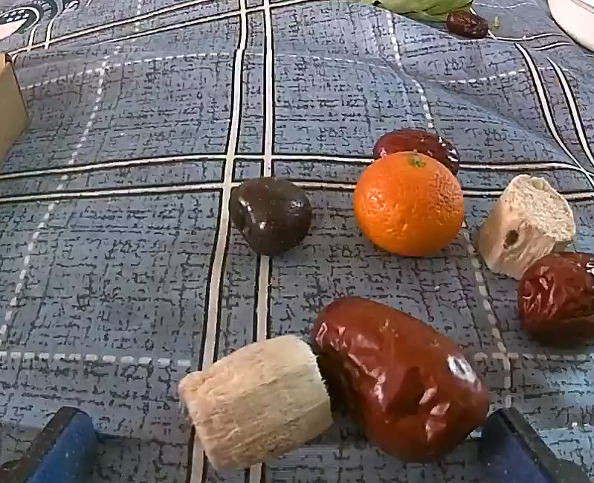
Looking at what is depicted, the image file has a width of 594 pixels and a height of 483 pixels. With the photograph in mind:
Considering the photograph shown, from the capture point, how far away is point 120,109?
0.20 m

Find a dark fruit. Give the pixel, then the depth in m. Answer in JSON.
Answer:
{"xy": [271, 214], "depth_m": 0.138}

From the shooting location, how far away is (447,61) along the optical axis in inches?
8.67

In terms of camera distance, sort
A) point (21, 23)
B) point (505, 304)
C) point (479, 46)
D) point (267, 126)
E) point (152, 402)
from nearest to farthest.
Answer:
point (152, 402), point (505, 304), point (267, 126), point (479, 46), point (21, 23)

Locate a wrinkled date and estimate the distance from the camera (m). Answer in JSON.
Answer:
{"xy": [576, 298], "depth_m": 0.113}

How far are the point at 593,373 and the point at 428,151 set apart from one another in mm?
94

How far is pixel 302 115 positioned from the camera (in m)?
0.19

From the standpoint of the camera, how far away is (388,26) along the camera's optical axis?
0.760ft

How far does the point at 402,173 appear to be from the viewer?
0.13 meters

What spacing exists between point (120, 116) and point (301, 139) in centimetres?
8.6

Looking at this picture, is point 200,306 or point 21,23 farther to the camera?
point 21,23

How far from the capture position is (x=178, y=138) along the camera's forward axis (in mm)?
185

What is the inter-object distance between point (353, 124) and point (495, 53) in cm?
9.8

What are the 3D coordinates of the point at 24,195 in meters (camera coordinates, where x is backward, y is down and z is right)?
(-0.165, -0.021, -0.112)

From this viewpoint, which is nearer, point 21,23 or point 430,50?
point 430,50

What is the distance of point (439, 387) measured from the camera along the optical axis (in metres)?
0.09

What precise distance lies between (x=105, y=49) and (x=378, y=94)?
0.15m

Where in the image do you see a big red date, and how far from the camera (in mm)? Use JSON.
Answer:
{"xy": [400, 378], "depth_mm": 92}

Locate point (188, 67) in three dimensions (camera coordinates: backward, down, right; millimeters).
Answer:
(-207, -85, -52)

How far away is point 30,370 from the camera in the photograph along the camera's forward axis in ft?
0.38
